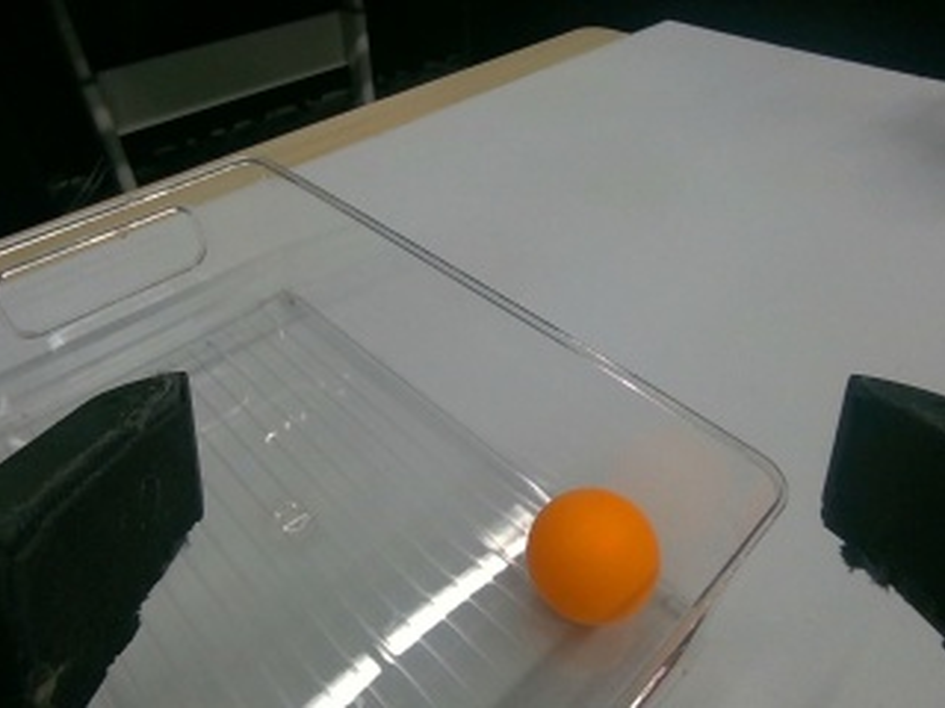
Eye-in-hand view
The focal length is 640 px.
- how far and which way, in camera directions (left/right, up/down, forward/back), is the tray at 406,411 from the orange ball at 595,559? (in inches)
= left 2.5 / up 1.4 / forward 3.7
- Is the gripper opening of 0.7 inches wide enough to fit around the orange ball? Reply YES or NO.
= NO
